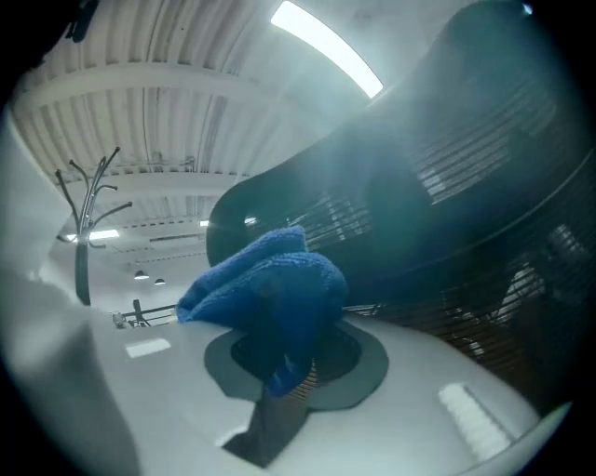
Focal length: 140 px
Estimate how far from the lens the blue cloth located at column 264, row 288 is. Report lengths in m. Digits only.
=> 0.06
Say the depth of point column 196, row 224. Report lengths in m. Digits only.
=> 3.54
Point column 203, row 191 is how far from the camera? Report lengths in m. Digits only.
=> 2.04
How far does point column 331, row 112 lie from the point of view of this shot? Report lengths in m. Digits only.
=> 1.63
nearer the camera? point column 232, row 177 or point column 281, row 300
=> point column 281, row 300
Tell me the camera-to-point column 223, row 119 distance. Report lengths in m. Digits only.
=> 1.32
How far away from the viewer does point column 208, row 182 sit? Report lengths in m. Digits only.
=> 2.08
